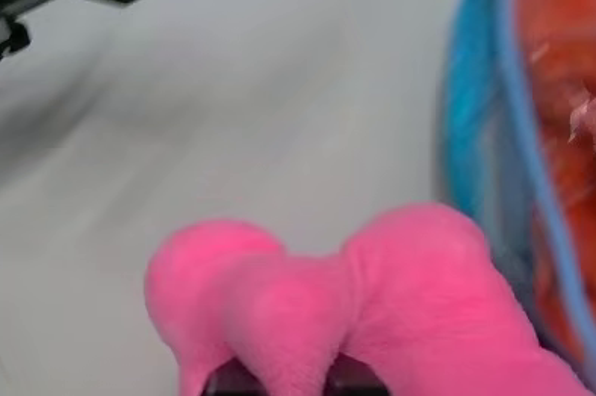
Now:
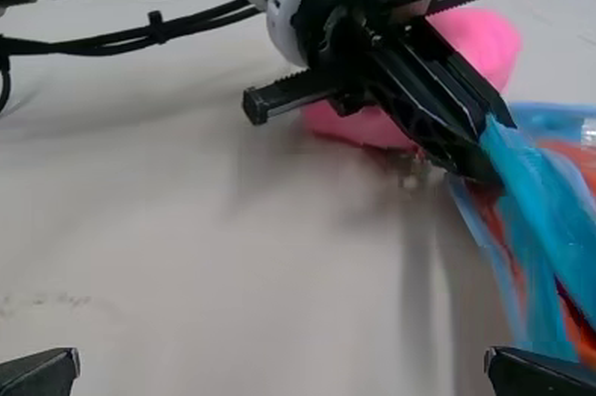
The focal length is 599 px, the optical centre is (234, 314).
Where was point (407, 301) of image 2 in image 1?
hidden
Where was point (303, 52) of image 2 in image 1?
moved
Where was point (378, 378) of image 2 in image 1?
out of view
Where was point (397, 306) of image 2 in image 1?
hidden
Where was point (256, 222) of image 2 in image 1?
hidden
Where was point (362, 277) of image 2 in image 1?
hidden
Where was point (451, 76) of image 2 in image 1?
moved
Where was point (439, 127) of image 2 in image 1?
moved
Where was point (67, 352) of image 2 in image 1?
on the gripper
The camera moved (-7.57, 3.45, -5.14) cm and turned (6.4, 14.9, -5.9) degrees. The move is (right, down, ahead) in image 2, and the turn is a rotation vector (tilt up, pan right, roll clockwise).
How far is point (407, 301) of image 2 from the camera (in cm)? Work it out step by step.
Same point in image 1: hidden, so can't triangulate
Estimated depth: about 22.8 cm
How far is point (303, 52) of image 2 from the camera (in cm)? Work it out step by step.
Same point in image 1: it moved, so can't triangulate
Estimated depth: about 24.3 cm
